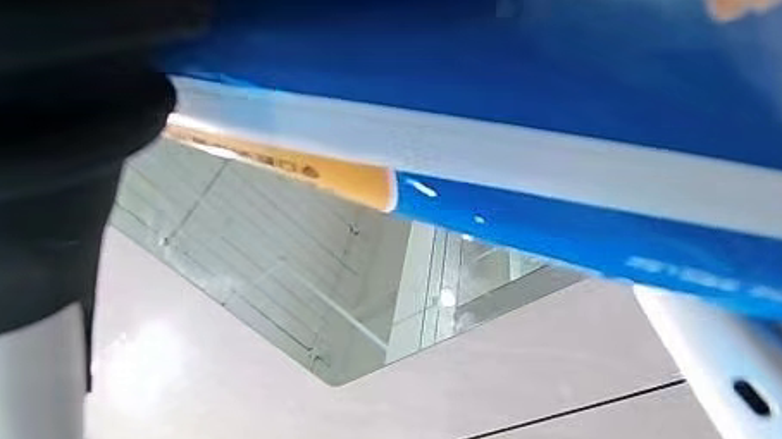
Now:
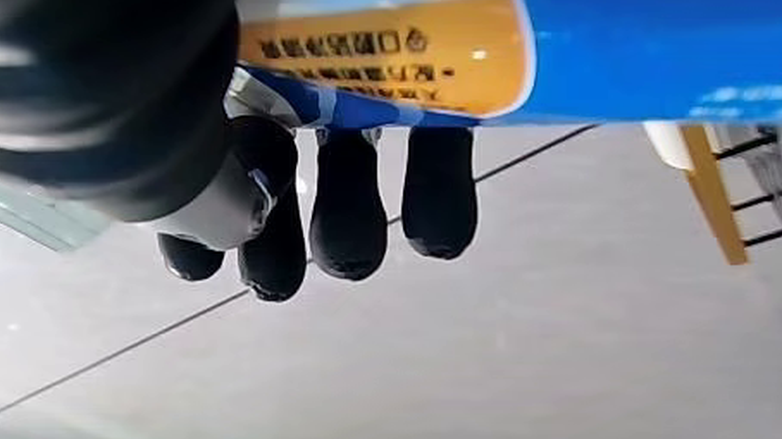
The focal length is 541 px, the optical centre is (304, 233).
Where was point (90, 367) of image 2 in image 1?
out of view
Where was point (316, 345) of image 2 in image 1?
out of view
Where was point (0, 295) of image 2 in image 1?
[261, 413]
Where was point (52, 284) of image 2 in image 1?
[307, 409]
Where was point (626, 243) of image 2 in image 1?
out of view
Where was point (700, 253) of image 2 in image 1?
out of view
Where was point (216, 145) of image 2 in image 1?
on the gripper
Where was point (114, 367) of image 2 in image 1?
out of view
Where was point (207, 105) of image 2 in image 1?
on the gripper
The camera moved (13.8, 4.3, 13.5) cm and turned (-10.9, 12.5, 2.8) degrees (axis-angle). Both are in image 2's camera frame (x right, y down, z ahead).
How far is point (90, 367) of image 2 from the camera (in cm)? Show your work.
In image 1: out of view, so can't triangulate
Depth by eye ≈ 77.3 cm
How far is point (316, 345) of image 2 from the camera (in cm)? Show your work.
In image 1: out of view, so can't triangulate
Depth by eye ≈ 68.0 cm
